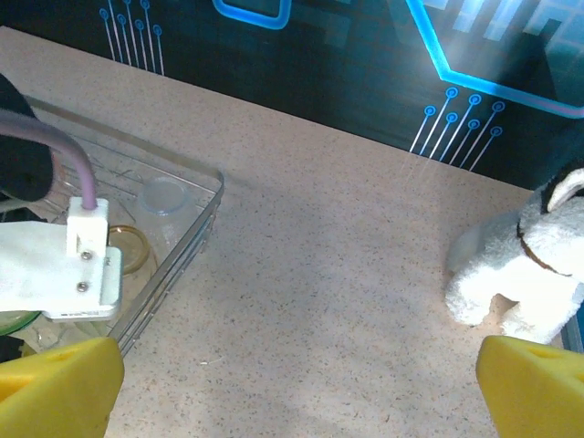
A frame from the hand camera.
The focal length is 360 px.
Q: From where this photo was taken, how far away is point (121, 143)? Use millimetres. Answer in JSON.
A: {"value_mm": 562}
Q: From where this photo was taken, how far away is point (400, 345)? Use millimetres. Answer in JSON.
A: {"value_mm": 412}
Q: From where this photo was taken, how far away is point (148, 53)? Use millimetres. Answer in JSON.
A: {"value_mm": 677}
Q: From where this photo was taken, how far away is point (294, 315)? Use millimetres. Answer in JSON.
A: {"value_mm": 419}
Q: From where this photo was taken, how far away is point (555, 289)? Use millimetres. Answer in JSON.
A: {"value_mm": 371}
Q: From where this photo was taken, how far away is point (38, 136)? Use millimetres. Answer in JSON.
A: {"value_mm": 134}
